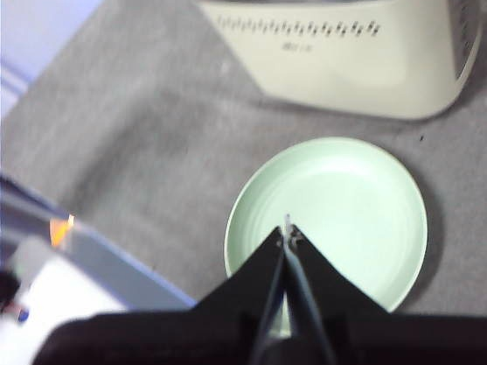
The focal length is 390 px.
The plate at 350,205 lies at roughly 15.7 inches from the camera.
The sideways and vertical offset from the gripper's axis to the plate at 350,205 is 2.6 inches right and 4.5 inches down.
